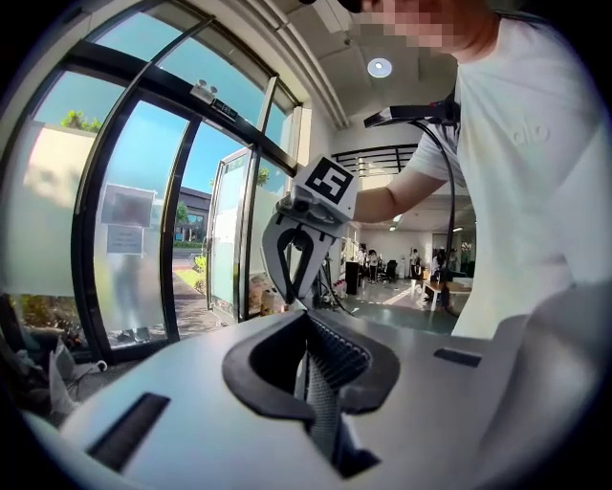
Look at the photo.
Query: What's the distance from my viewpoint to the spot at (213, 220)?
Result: It's about 1.75 m away.
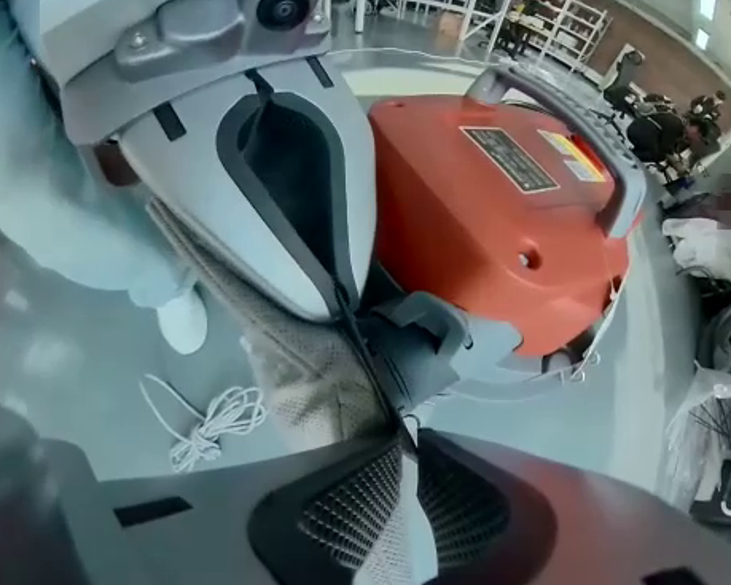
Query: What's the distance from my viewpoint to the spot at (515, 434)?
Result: It's about 0.40 m away.
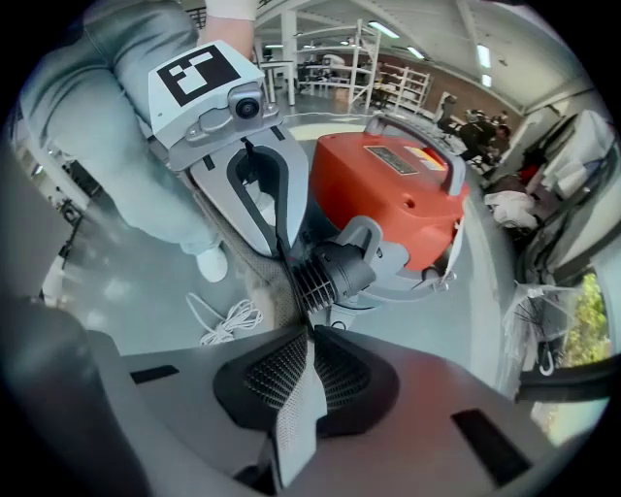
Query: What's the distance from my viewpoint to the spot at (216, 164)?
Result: It's about 0.10 m away.
